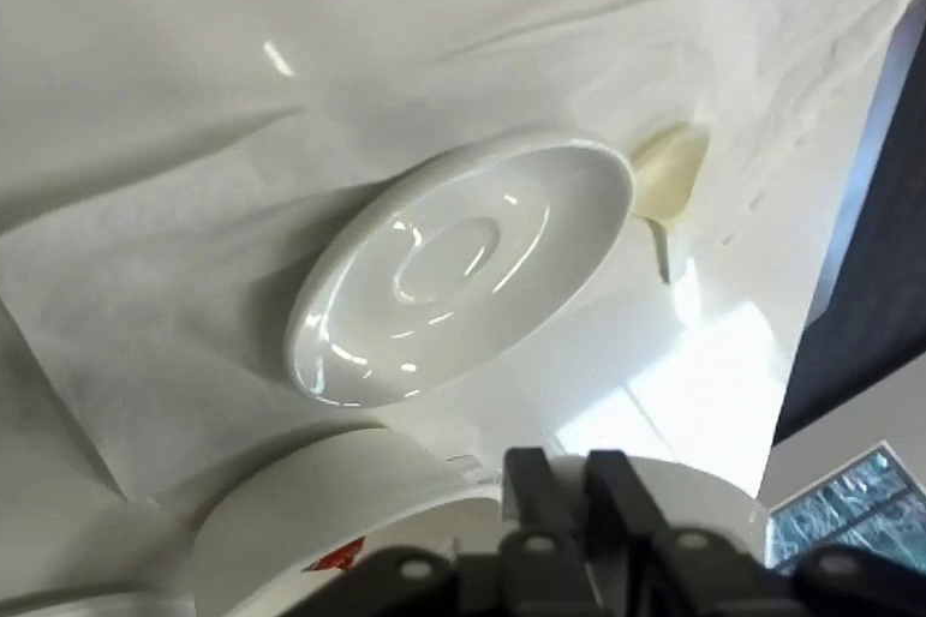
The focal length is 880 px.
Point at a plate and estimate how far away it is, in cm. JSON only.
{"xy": [450, 269], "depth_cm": 27.4}
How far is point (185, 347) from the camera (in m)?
0.248
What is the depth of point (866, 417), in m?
4.600
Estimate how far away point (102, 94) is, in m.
0.169
